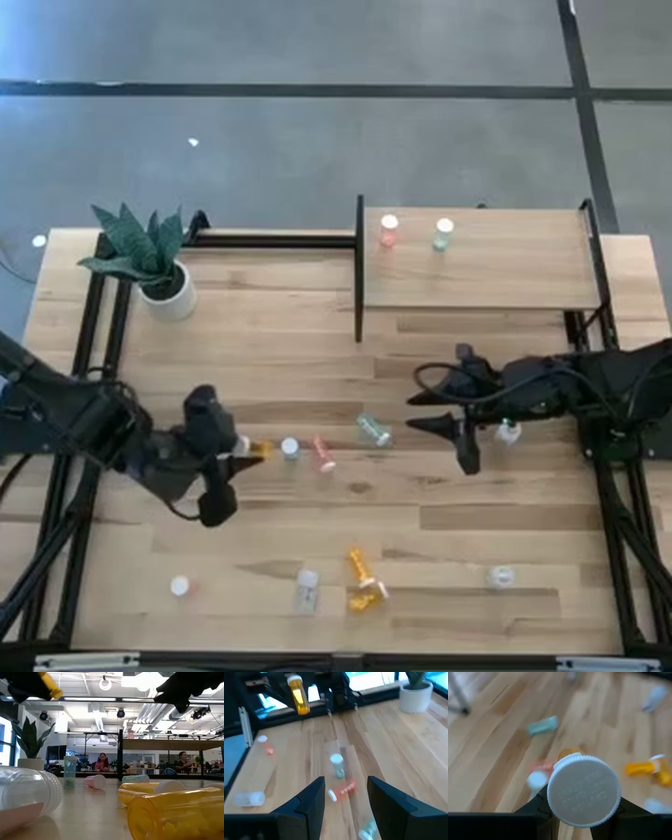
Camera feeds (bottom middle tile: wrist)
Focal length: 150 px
**Which of the orange bottle @ [298, 694] or pixel [264, 750] is the shorter distance from the camera?**
The orange bottle @ [298, 694]

**Pixel [421, 769] is how far from the camera (cm)? No need to be exact.**
34 cm

**Which is farther away in this picture, pixel [350, 707] or pixel [288, 745]?**
Pixel [350, 707]

**Which of pixel [439, 733] or pixel [393, 715] is the shorter distance from the camera?**
Pixel [439, 733]

**What depth would a depth sensor at the camera report for pixel [421, 706] (cm)? No need to be exact.**
50 cm

